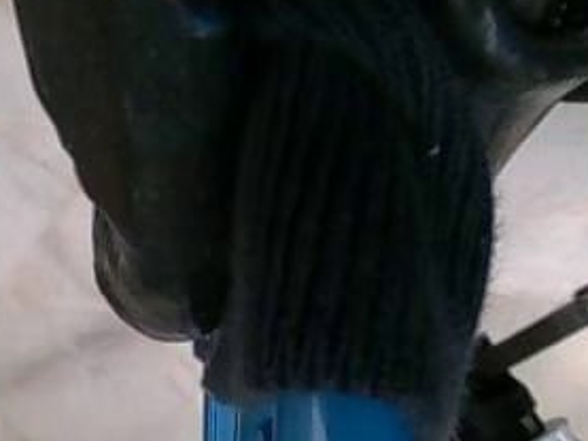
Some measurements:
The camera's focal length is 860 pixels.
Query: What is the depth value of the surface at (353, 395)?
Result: 2.4 inches.
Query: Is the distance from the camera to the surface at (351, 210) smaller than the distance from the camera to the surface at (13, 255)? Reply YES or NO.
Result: YES.
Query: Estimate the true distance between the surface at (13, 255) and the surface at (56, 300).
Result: 2.8 inches.
